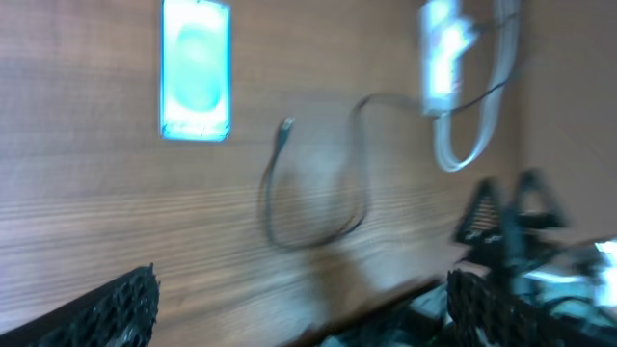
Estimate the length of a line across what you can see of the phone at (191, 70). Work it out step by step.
True size ≈ 7.2 cm
Endpoints: (161, 70), (228, 70)
Apparent size = 228 - 161 = 67 px
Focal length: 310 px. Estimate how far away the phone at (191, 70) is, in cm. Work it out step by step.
Distance from the camera = focal length · true size / apparent size = 310 · 7.2 / 67 = 33.3 cm
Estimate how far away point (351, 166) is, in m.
0.473
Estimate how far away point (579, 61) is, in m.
0.695
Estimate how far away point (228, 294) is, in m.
0.369
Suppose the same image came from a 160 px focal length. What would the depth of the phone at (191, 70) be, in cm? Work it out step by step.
Distance from the camera = focal length · true size / apparent size = 160 · 7.2 / 67 = 17.2 cm
